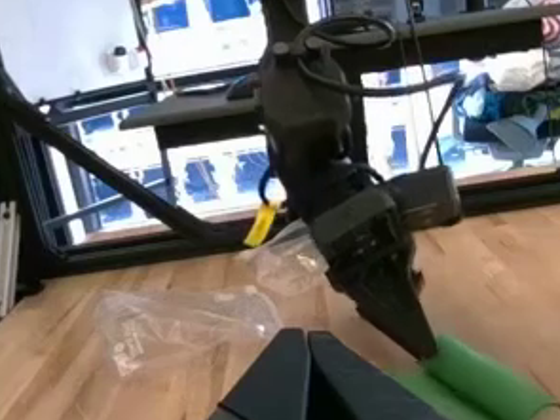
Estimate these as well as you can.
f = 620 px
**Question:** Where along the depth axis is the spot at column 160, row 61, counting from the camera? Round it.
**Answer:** Close to 3.61 m.

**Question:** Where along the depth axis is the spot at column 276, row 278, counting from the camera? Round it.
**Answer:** Close to 0.64 m.

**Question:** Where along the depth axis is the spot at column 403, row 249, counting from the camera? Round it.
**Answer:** Close to 0.42 m.

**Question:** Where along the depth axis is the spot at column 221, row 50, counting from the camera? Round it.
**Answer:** Close to 3.61 m.

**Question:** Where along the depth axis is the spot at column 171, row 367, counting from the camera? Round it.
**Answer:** Close to 0.50 m.

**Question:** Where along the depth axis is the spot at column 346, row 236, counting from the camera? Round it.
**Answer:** Close to 0.39 m.

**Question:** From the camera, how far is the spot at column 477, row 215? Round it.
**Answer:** The camera is 0.76 m from the spot at column 477, row 215.

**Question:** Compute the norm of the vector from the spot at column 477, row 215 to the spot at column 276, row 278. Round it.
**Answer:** The distance is about 0.27 m.

